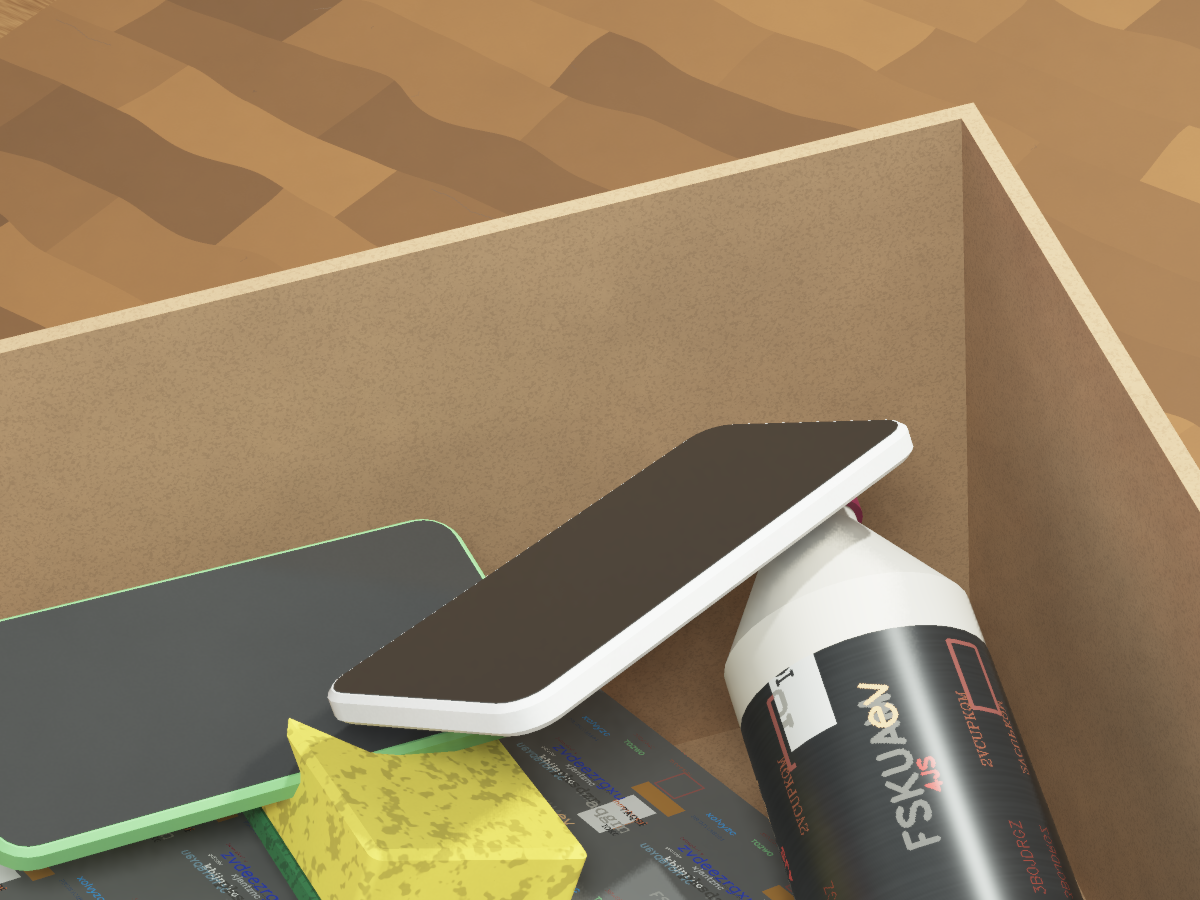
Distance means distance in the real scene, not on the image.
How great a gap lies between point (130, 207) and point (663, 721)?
361mm

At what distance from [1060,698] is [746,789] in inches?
4.58

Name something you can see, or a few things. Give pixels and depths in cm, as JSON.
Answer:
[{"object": "bottle", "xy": [885, 731], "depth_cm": 70.3}]

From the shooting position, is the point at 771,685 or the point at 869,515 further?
the point at 869,515

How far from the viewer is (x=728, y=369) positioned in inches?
32.11

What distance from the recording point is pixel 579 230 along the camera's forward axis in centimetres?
76.9

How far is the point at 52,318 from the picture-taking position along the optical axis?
1.10 m

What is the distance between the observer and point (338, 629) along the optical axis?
0.74m

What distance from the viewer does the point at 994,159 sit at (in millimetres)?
764

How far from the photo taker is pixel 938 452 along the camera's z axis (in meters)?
0.86

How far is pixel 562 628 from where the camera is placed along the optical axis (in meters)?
0.68

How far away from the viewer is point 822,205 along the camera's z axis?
30.91 inches

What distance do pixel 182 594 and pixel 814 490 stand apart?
163 millimetres

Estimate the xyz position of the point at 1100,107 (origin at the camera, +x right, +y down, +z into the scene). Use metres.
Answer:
(0.193, -0.132, 1.131)

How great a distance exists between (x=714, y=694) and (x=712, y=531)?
0.20 meters

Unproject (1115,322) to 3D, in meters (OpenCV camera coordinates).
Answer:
(0.183, -0.045, 1.041)

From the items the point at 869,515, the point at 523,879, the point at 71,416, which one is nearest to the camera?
the point at 523,879

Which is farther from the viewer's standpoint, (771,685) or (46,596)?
(46,596)
